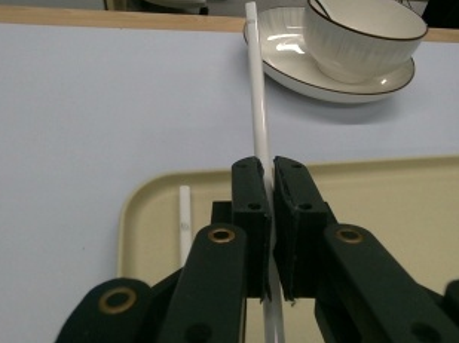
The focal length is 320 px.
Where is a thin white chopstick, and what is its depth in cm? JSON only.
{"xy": [274, 314], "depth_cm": 8.5}
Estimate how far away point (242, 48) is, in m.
0.370
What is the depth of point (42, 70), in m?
0.295
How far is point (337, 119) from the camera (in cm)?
30.0
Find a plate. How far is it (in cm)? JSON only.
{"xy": [278, 28], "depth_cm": 37.9}
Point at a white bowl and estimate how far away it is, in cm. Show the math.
Pixel: (361, 43)
Edge pixels: (303, 19), (410, 54)
Apparent size = sqrt((410 - 303)**2 + (54 - 19)**2) = 113 px
True size ~ 10.0 cm
Depth = focal length * true size / apparent size = 320 * 10.0 / 113 = 28.3 cm
